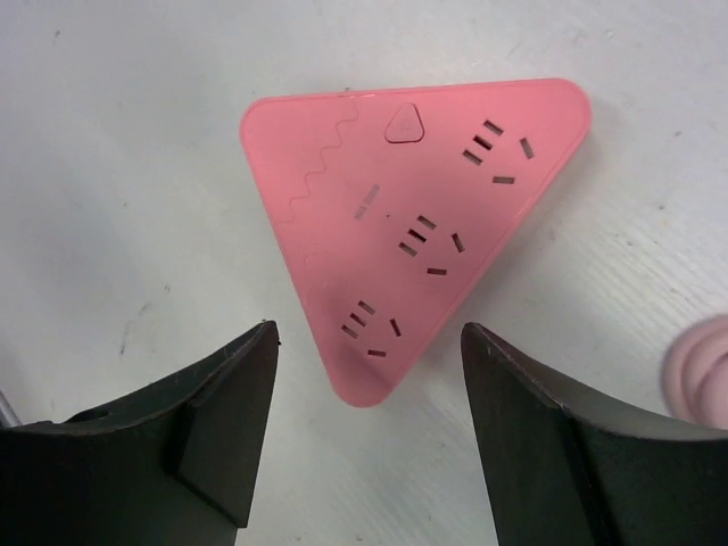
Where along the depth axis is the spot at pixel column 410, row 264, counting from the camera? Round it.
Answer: Its depth is about 17 cm.
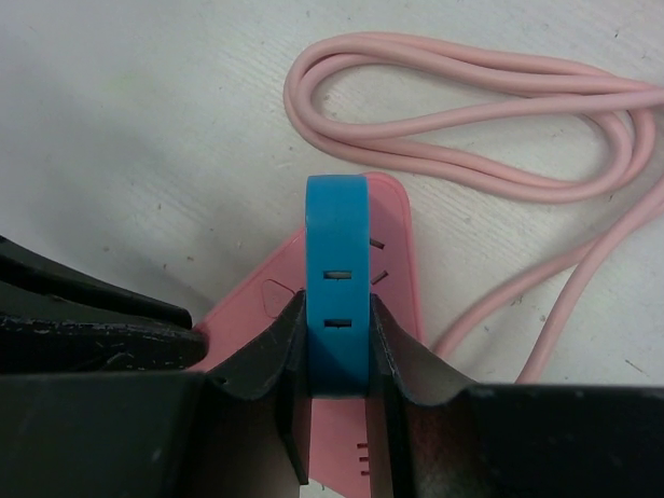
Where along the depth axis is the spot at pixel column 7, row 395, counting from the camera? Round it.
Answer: Its depth is about 4 cm.
